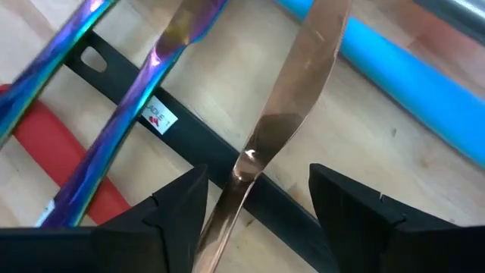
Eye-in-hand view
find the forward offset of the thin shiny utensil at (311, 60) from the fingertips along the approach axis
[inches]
0.4 in.
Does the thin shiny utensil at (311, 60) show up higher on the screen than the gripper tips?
Yes.
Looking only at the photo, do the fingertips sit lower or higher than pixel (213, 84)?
Lower.
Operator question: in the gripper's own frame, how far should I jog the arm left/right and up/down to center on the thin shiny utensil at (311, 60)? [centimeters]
Right 1.8 cm, up 5.0 cm.
